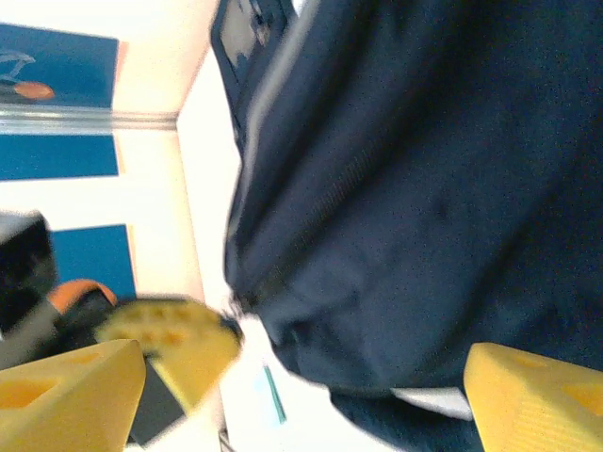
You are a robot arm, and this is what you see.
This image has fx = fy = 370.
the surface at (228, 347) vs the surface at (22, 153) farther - the surface at (22, 153)
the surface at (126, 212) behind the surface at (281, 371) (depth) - 12 inches
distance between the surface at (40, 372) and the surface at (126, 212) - 32 inches
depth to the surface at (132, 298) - 8 inches
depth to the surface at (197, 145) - 28 inches
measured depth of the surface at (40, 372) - 3 inches
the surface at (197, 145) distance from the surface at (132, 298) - 22 inches
